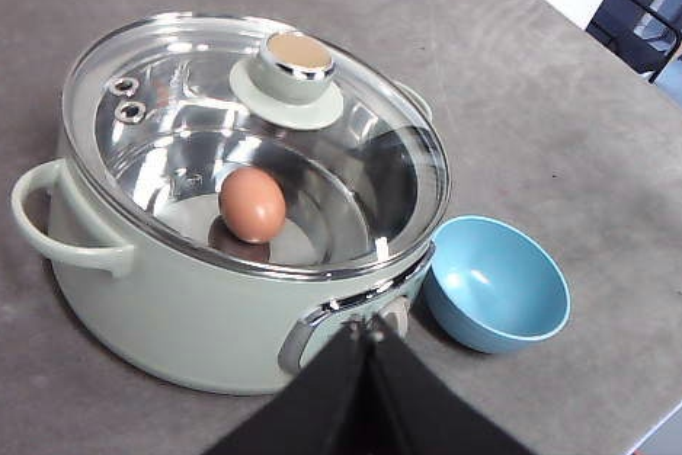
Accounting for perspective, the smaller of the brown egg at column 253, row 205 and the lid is the brown egg.
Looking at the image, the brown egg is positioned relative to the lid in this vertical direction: down.
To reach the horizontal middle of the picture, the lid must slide right.
